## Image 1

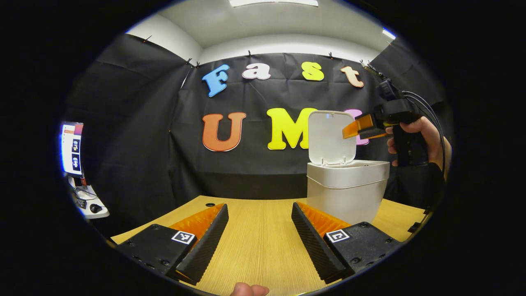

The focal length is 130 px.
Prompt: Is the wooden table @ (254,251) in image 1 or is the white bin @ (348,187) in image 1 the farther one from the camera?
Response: wooden table

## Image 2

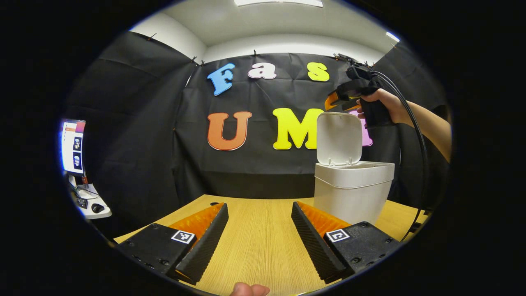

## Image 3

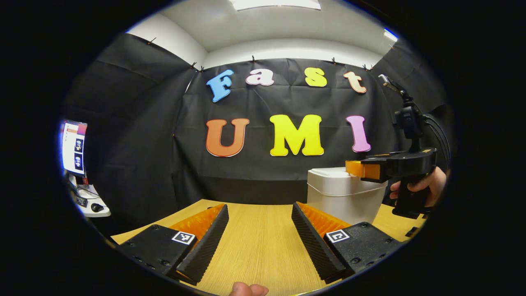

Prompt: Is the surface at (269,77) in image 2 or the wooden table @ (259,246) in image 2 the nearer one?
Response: wooden table @ (259,246) in image 2

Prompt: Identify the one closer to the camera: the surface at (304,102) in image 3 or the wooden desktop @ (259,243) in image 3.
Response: wooden desktop @ (259,243) in image 3

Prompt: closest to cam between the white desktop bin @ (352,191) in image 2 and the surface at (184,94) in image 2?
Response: white desktop bin @ (352,191) in image 2

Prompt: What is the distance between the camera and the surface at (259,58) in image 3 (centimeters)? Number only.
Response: 90.9

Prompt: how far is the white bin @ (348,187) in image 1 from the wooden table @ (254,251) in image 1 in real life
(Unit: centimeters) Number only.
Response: 30.7

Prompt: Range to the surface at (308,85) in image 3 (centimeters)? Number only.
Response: 81.9

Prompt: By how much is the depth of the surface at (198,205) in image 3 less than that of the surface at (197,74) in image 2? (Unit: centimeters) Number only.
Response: 21.5

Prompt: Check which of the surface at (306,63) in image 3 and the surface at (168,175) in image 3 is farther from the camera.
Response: surface at (306,63) in image 3

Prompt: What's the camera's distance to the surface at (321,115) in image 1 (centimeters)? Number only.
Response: 37.5

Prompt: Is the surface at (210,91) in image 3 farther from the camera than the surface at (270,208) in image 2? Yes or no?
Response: yes

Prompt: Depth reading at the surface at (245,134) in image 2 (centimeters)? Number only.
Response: 78.3

